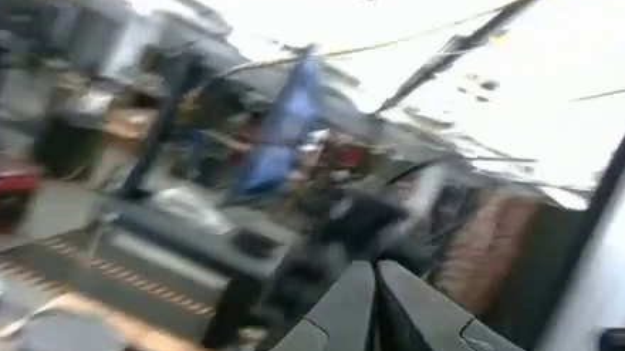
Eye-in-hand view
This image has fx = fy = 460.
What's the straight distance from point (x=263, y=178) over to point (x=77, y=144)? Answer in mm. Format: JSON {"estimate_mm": 3364}
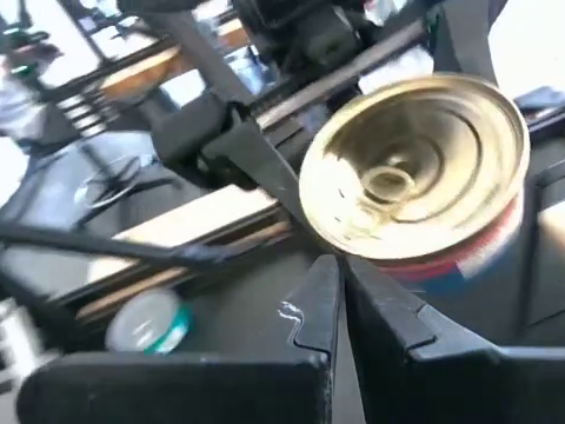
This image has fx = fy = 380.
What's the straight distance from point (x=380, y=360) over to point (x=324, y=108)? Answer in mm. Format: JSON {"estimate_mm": 152}
